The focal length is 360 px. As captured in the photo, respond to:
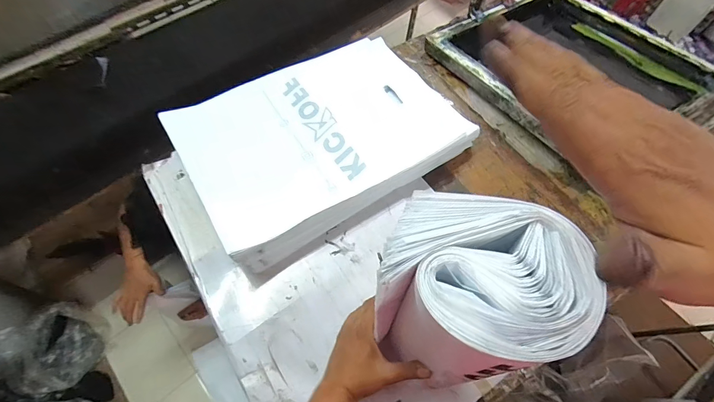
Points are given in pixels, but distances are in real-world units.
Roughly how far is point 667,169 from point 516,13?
1068mm

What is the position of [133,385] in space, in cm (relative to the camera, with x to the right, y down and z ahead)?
(-81.8, 67.2, 131.2)

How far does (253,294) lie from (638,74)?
1.044 m

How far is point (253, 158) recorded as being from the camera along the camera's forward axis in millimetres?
699

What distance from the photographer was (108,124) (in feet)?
4.576

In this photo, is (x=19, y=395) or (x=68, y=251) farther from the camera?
(x=68, y=251)

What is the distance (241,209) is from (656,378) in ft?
5.367

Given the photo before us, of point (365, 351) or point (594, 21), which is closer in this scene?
point (365, 351)

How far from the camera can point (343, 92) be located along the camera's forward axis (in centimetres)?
78.7

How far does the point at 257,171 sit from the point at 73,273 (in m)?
1.178

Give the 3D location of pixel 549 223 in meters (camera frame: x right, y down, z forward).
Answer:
(0.151, 0.018, 0.282)

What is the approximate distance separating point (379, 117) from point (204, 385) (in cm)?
117.2

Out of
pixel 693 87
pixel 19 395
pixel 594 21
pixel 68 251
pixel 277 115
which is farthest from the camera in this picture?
pixel 68 251

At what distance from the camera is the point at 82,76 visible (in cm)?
128.0

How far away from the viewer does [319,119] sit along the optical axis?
0.732m

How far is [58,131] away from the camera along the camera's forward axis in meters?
1.260

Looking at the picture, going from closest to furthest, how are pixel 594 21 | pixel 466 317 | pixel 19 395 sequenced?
pixel 466 317
pixel 594 21
pixel 19 395

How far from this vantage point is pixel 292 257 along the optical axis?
0.633m

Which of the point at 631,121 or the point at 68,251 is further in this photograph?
the point at 68,251

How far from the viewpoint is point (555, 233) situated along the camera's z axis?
0.278m

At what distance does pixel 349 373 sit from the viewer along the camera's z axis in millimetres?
472

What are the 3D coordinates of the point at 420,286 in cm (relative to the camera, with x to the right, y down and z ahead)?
(4.5, 6.2, 25.8)

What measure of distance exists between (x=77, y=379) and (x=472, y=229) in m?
1.577
